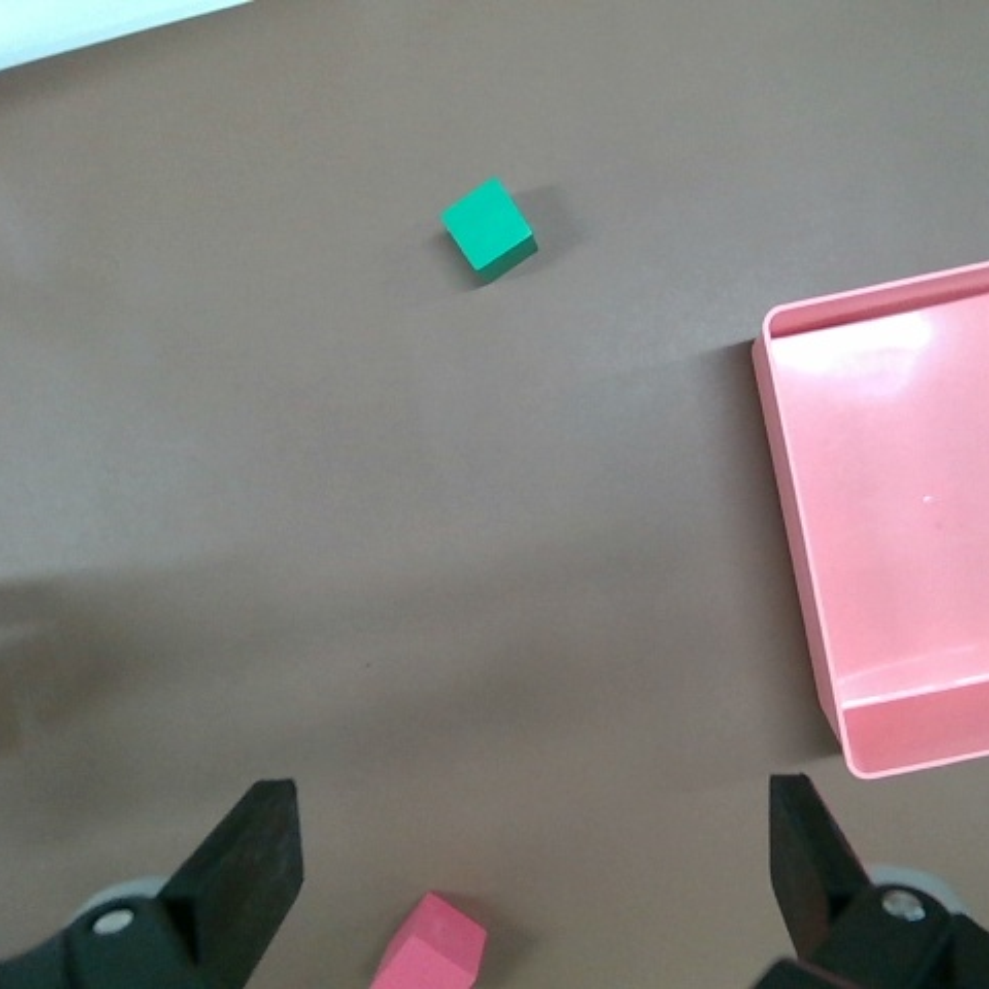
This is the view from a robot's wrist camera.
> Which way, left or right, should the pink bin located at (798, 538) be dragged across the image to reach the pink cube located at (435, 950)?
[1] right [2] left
2
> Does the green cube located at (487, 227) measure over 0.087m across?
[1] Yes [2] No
2
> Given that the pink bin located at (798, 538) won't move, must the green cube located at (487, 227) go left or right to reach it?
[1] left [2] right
2
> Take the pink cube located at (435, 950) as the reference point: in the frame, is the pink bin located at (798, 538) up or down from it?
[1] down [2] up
2
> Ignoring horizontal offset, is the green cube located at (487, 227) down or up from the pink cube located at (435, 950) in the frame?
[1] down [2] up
2
